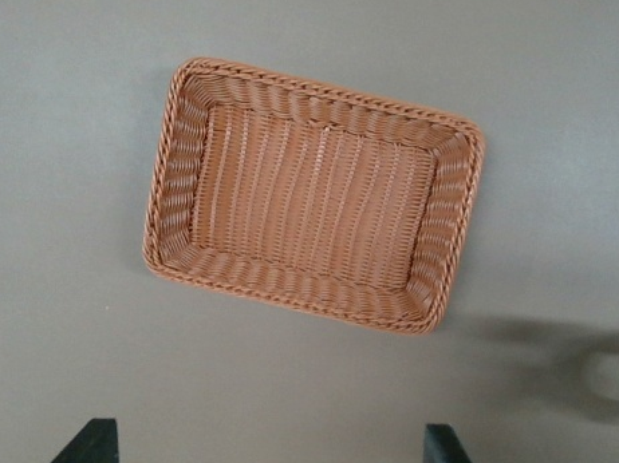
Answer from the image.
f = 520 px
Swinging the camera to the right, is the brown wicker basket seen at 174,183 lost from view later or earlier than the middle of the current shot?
earlier
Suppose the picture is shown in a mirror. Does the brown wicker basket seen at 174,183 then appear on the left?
no
